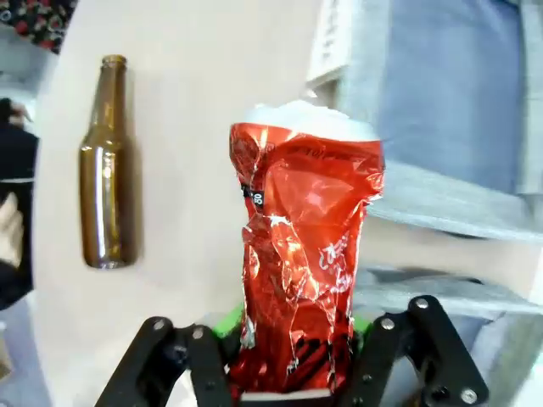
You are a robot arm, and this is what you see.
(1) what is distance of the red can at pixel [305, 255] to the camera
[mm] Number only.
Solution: 99
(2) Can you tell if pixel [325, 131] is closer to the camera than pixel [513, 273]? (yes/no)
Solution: Yes.
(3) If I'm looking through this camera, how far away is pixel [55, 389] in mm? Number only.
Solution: 317
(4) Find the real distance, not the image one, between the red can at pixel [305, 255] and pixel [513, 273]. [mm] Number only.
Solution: 301
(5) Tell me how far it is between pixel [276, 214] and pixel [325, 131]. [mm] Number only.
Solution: 32
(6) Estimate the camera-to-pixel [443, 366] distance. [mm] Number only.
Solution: 75
